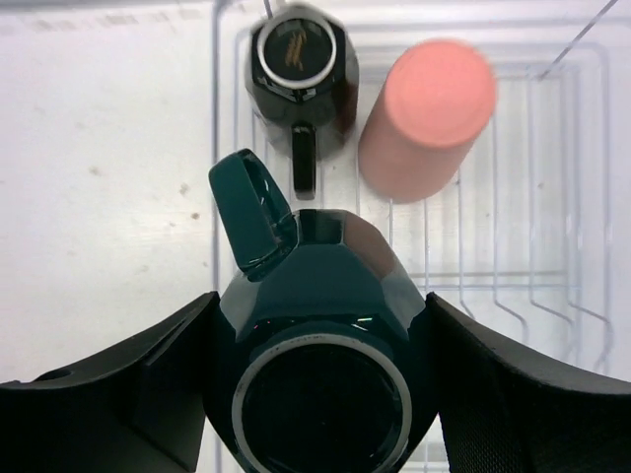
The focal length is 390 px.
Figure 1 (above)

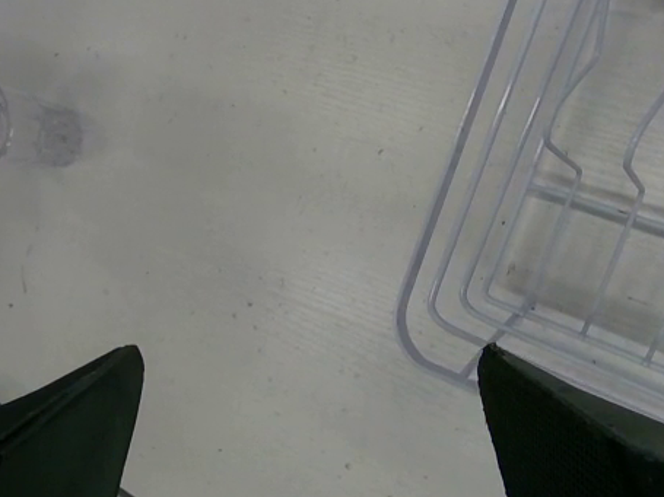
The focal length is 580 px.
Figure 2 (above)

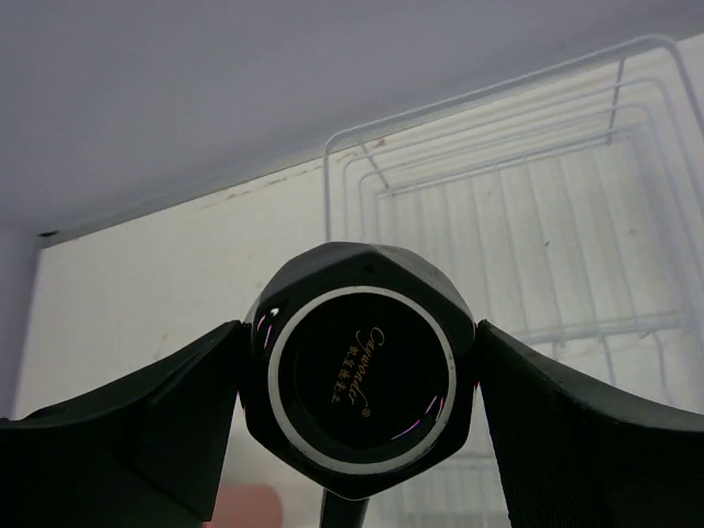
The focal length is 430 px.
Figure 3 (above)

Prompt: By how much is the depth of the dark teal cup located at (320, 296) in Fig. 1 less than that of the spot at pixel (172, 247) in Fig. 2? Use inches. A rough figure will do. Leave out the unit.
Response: 12

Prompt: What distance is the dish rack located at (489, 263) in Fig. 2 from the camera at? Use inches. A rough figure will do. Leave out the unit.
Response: 13

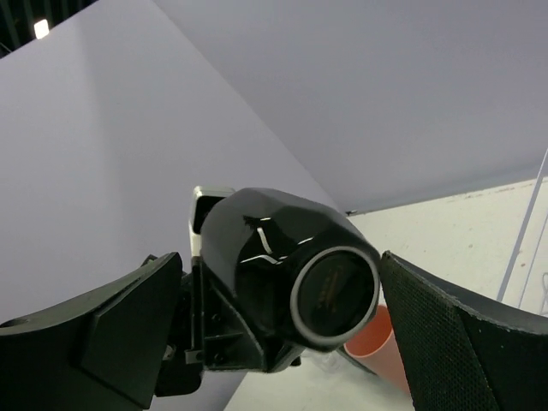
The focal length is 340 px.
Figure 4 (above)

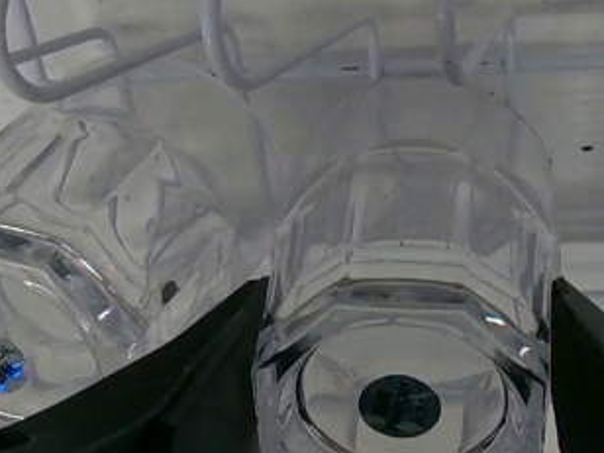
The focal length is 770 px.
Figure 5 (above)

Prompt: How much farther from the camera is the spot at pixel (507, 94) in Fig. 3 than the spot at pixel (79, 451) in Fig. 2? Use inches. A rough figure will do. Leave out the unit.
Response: 16

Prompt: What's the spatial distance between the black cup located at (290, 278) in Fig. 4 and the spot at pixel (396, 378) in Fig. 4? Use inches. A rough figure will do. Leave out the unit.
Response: 16

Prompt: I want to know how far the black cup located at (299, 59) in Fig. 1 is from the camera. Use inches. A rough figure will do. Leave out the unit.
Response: 9

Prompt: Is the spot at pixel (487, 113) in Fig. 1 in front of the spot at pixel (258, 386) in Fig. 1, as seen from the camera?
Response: no

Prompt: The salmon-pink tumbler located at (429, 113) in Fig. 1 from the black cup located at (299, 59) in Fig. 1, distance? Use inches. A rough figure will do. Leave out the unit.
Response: 3

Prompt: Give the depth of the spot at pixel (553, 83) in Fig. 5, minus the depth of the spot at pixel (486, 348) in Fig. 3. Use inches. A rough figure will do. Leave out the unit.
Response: 2

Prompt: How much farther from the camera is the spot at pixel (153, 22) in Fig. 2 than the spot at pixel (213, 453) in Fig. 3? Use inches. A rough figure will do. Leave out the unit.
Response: 12

